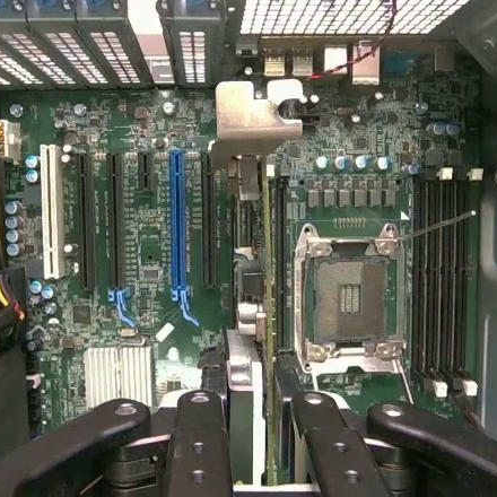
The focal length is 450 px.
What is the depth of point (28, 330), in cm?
29.8
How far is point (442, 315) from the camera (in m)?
0.305
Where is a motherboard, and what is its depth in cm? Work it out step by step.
Location: (134, 240)
Edges: (8, 252), (475, 234)
Apparent span = sqrt((475 - 8)^2 + (252 - 234)^2) = 467 px
Real span: about 31.5 cm
Depth = focal length * real span / apparent span = 450 * 31.5 / 467 = 30.4 cm
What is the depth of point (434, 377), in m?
0.300
